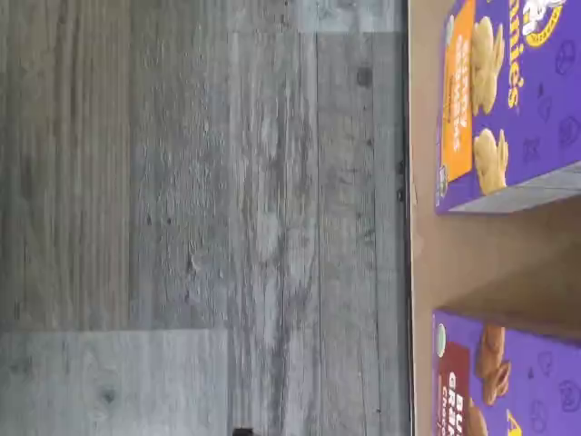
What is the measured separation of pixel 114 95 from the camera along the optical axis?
46.3cm

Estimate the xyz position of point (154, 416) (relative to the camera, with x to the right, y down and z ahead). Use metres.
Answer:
(-0.116, 0.152, 0.444)

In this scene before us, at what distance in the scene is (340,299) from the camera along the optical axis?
45.1cm

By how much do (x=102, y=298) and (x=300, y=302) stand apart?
163 mm

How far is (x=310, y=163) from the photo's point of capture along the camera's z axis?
45.9 cm

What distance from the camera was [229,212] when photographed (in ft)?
1.497

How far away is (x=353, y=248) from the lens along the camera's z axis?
0.454 metres

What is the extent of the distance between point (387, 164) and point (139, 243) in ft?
0.710

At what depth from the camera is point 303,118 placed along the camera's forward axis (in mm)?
461

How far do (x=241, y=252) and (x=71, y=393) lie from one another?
177 mm

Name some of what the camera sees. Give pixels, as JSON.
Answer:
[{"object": "orange-strip carton", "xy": [504, 100]}]

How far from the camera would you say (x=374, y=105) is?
0.461m

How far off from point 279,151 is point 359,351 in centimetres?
17.9

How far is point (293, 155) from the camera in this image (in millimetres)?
459

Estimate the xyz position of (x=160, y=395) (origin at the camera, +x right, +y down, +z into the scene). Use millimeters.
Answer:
(-112, 135, 445)
